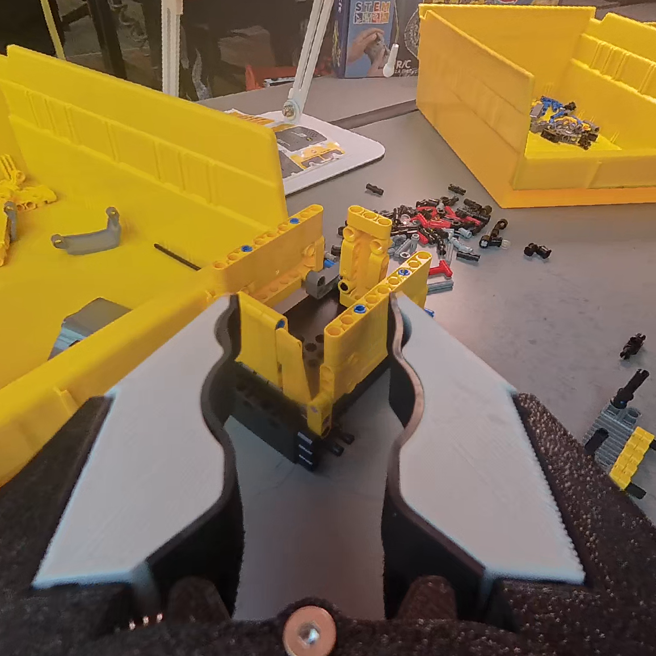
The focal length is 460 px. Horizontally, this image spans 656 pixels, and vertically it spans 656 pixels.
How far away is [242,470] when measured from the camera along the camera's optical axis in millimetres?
204

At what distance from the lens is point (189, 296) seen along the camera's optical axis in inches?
8.15

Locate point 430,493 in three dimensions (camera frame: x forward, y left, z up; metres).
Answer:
(0.073, -0.017, -0.027)

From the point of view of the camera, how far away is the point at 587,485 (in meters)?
0.074

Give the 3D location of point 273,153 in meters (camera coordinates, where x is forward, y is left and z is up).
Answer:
(0.234, 0.027, 0.088)

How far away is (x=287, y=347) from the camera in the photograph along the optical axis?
0.573 ft

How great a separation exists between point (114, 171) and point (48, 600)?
315 millimetres

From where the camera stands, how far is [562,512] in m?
0.070

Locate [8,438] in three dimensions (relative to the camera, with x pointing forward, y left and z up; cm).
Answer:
(16.4, 11.7, -4.1)

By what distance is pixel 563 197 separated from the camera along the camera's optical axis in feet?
1.284

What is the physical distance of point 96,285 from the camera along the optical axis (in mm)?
292

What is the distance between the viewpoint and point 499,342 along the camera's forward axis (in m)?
0.274

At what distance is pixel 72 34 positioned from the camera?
109.11 inches
